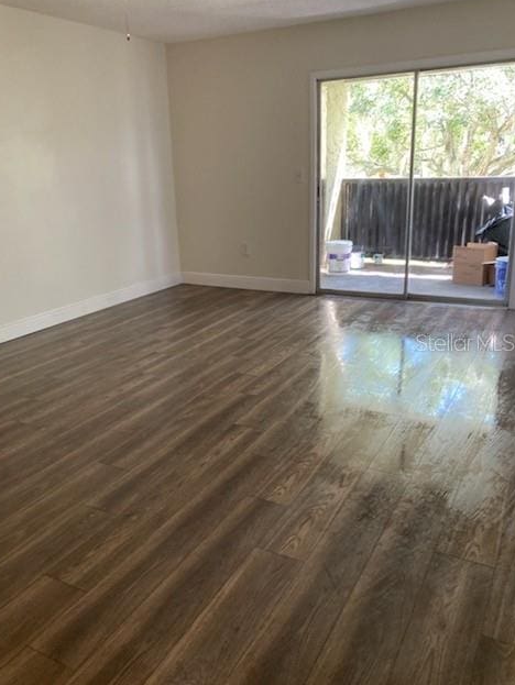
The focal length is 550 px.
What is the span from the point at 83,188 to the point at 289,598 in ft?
14.4

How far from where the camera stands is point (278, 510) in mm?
2177

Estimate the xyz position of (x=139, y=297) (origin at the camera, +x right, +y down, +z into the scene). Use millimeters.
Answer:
(-1275, -486, 5932)

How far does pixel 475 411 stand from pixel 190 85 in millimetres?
4655

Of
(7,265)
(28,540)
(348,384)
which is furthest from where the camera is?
(7,265)

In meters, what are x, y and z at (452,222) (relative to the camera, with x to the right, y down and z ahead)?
(2.13, -1.31, 6.02)

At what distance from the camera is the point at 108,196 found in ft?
17.7

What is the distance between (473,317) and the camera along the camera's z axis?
4.88m

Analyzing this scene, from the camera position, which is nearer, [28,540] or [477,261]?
[28,540]

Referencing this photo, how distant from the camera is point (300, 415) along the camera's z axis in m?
3.02

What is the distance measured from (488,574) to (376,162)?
15.5ft

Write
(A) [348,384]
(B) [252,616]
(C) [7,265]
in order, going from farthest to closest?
(C) [7,265], (A) [348,384], (B) [252,616]

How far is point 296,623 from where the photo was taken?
1.63 metres

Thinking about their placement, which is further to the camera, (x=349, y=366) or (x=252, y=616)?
(x=349, y=366)

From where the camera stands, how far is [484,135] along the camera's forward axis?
541 cm

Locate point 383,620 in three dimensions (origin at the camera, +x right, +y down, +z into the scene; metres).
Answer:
(0.37, 0.83, 1.64)

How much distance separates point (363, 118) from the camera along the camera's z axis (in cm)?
556

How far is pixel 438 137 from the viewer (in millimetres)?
5540

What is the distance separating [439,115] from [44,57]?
3.65 m

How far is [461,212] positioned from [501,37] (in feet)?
6.03

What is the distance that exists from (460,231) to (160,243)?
3.32 metres

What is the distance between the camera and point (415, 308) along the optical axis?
17.2 ft

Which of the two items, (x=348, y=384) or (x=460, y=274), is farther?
(x=460, y=274)
